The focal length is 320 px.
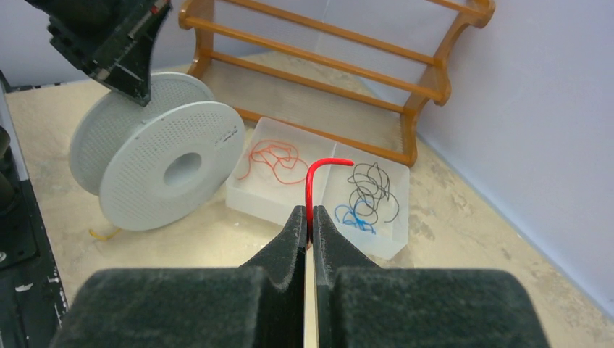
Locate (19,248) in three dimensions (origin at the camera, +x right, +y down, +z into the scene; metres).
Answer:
(-0.365, 0.086, 0.387)

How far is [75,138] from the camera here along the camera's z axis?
0.32 m

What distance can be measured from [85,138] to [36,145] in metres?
0.26

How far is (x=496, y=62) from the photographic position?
58.1 centimetres

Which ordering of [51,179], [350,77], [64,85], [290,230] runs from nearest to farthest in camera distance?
[290,230] < [51,179] < [64,85] < [350,77]

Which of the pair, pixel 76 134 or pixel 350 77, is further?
pixel 350 77

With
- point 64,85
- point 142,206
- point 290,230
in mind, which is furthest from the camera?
point 64,85

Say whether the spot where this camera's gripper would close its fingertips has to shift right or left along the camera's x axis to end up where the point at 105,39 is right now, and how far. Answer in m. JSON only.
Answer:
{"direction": "left", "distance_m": 0.169}

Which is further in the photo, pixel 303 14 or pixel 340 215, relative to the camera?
pixel 303 14

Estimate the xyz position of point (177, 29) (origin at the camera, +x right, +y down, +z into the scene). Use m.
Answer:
(-0.294, -0.326, 0.679)

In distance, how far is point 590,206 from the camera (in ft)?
1.79

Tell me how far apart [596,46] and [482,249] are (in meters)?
0.37

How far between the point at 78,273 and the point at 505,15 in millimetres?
769

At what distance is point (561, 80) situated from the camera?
1.686 ft

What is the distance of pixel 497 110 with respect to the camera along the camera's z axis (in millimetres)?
609

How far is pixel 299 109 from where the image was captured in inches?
27.39

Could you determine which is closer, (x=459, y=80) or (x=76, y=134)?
(x=76, y=134)

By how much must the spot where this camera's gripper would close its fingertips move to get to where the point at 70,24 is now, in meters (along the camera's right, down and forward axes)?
(-0.194, -0.140, 0.101)

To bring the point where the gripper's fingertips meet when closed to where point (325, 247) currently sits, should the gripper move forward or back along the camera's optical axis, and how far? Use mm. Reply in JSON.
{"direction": "back", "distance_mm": 57}

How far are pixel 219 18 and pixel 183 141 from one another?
0.41 meters

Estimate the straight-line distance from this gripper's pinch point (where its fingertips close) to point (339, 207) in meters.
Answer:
0.41

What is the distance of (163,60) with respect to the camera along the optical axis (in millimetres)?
706

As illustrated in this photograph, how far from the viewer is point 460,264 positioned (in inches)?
21.53

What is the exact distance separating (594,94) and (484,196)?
262mm

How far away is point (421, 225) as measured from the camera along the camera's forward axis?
581 millimetres

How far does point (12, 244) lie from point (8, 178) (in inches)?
4.37

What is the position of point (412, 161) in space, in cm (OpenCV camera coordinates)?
(20.3, -3.6, 64.0)
